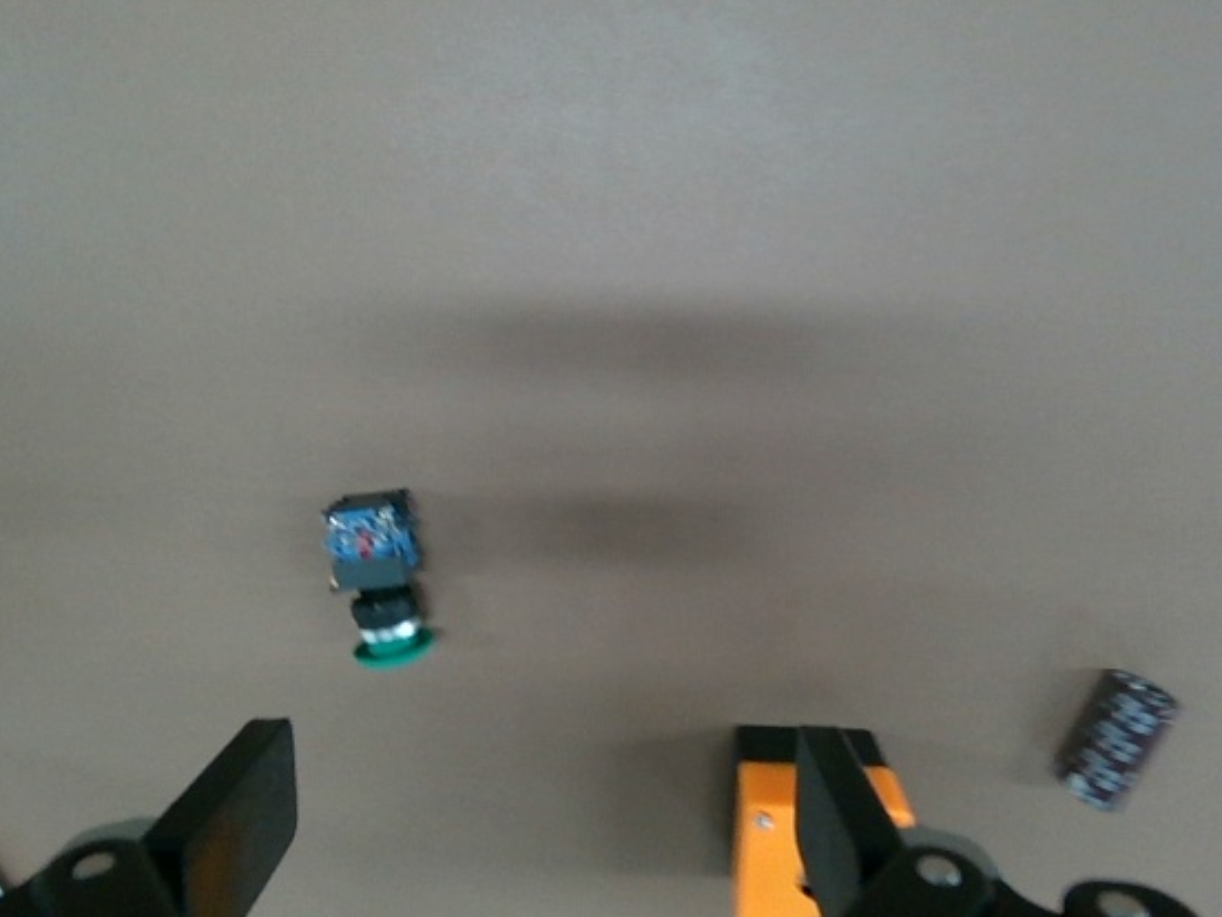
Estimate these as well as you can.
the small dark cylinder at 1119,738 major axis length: 6.5 centimetres
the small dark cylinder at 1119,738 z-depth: 40.1 centimetres
